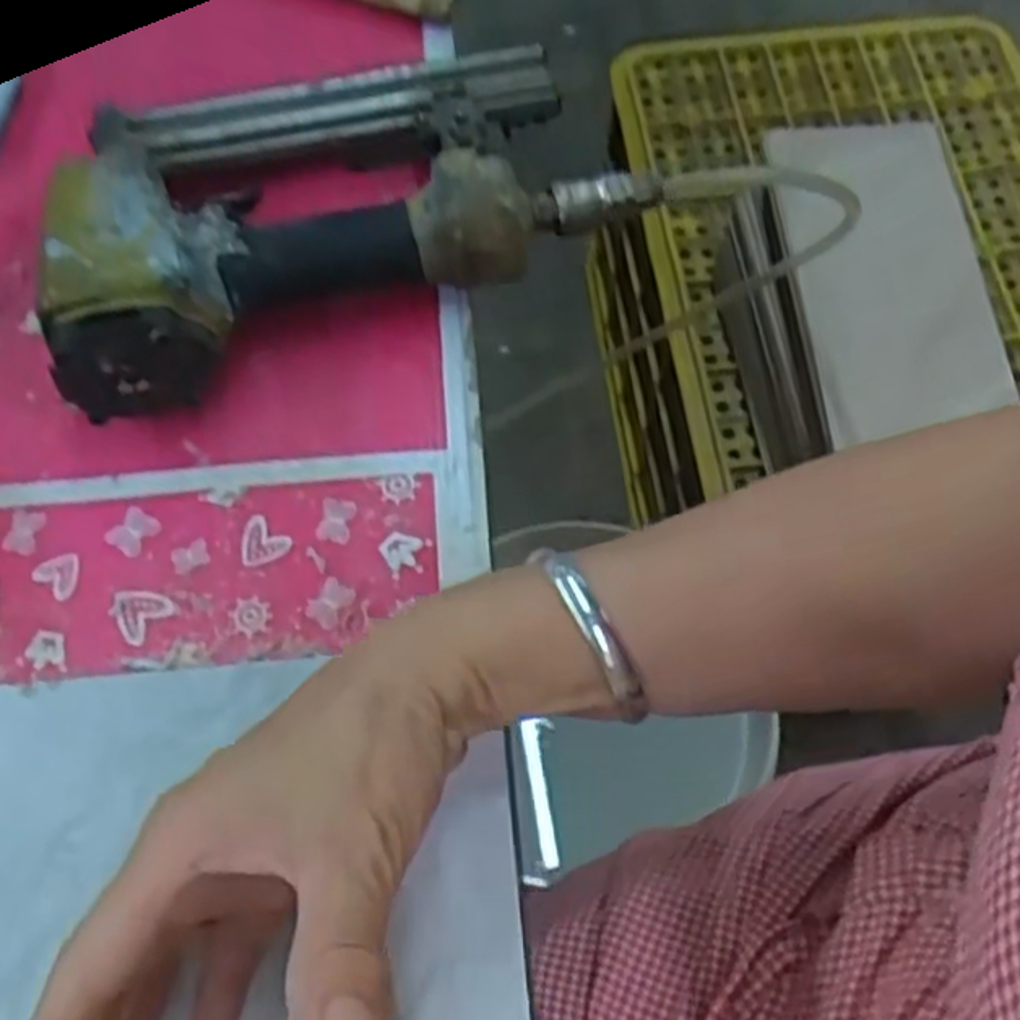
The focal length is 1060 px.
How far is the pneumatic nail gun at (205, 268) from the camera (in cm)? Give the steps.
Endpoints: (35, 300), (560, 95)
True span ≈ 24.2 cm
Span in the image = √((560 − 35)² + (300 − 95)²) = 564 px
Distance from the camera = focal length × true span / span in the image = 1060 × 24.2 / 564 = 45.5 cm
